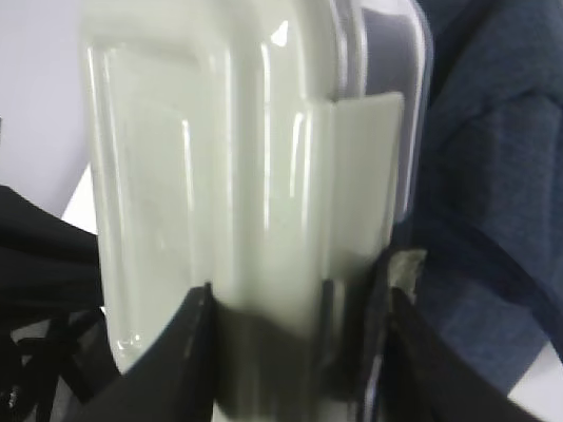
Give the depth of the surface at [259, 92] relative to the camera. Measure in m. Return JSON.
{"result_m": 0.094}
How far is the surface at [171, 341] located from the surface at [5, 282], in m? Return JSON.
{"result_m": 0.161}
quick check: the surface at [171, 341] or the surface at [27, 58] closer to cam? Return JSON.
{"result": "surface at [171, 341]"}
Does the surface at [23, 115] or the surface at [5, 282] sit farther from the camera? Return JSON.
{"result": "surface at [23, 115]"}
